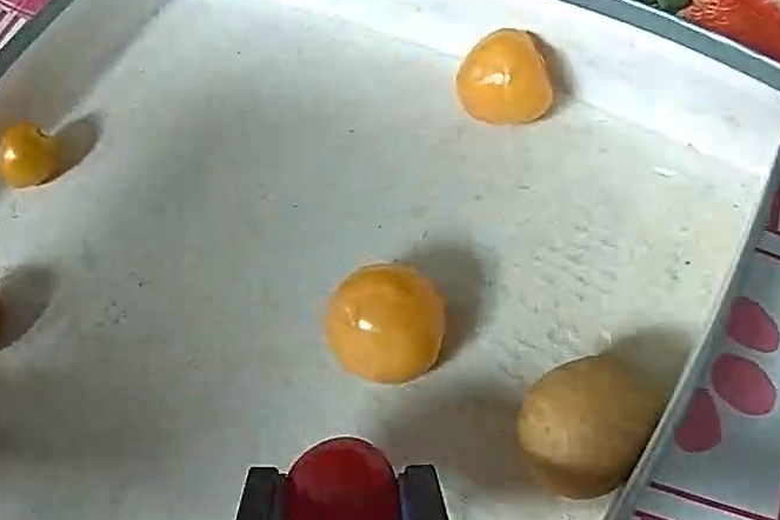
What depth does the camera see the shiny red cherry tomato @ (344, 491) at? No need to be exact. 12 cm
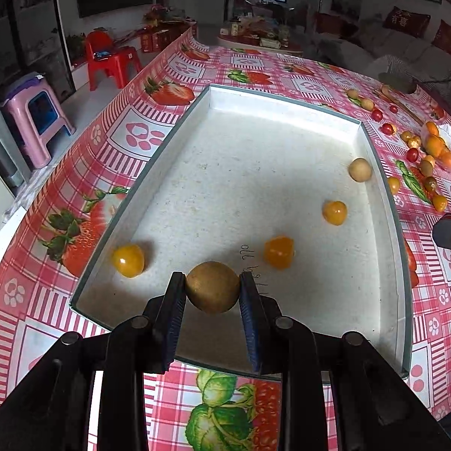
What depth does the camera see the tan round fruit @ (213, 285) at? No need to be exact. 11 cm
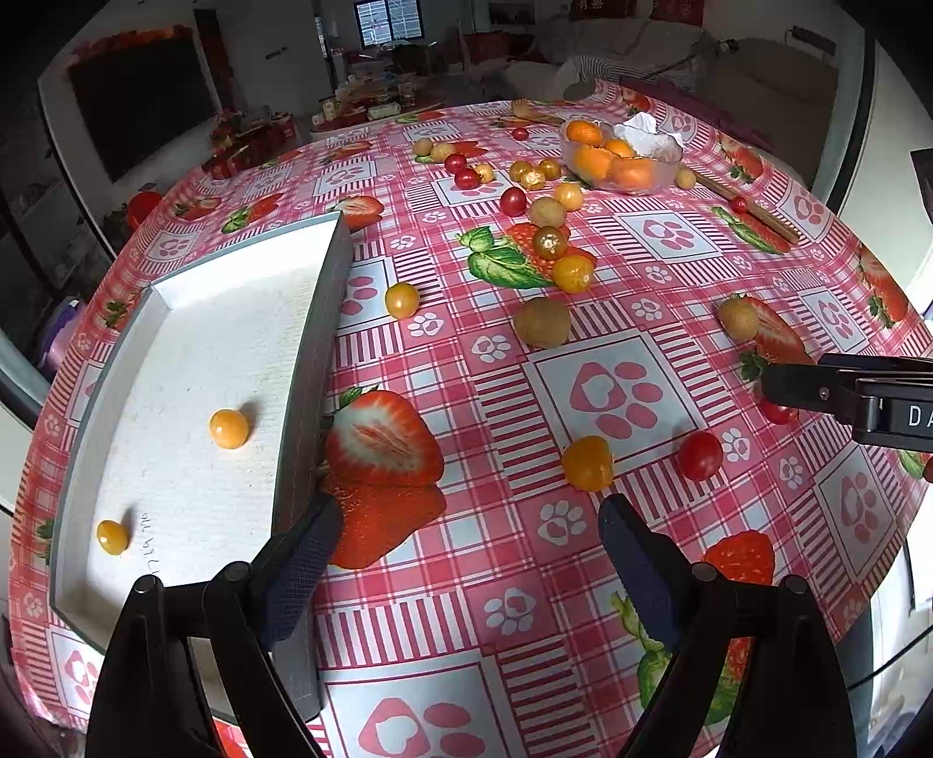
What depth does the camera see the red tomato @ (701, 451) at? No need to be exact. 13 cm
